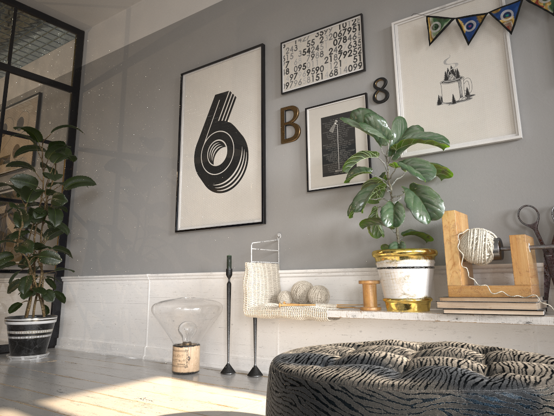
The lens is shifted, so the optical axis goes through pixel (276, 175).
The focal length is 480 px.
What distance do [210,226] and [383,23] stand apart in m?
1.71

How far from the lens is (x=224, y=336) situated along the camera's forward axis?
307 cm

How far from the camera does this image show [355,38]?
9.34ft

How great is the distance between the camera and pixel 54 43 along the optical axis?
4525mm

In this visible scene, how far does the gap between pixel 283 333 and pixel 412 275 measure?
3.32 feet

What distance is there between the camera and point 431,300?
2158 mm

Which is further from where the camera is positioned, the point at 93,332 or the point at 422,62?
the point at 93,332

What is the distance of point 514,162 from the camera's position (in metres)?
2.23

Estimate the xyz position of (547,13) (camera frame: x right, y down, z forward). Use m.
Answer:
(1.28, -0.76, 2.26)

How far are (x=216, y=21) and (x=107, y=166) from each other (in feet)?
5.16

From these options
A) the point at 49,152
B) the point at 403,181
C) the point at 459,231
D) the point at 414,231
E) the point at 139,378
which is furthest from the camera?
the point at 49,152

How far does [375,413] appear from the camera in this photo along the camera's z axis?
87 centimetres

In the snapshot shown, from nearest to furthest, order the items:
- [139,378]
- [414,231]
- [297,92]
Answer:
[414,231] < [139,378] < [297,92]

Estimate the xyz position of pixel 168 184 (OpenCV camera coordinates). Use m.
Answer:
(-0.83, 0.07, 3.65)

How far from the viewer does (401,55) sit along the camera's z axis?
2648 mm

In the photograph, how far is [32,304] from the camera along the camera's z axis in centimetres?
403

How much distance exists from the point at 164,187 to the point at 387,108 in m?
1.85

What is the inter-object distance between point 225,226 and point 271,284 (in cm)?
59

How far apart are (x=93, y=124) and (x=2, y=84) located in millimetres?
785

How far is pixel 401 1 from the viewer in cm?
273

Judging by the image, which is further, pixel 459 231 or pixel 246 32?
pixel 246 32

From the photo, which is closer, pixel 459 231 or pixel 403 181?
pixel 459 231

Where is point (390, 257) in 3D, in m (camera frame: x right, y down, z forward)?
(0.51, 0.37, 2.16)
